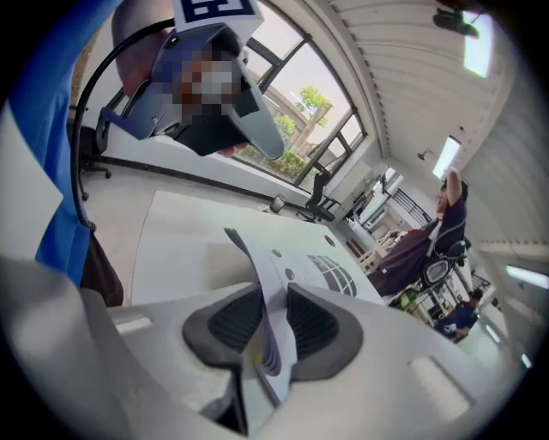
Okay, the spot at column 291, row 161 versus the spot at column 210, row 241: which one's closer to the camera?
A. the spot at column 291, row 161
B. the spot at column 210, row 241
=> B. the spot at column 210, row 241
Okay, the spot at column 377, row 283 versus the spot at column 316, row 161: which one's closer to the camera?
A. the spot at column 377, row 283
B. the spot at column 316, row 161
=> A. the spot at column 377, row 283
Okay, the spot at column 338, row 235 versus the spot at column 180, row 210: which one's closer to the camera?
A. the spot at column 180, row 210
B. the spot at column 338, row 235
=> A. the spot at column 180, row 210
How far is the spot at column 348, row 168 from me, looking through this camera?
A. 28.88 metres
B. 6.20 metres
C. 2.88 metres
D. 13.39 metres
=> C. 2.88 metres
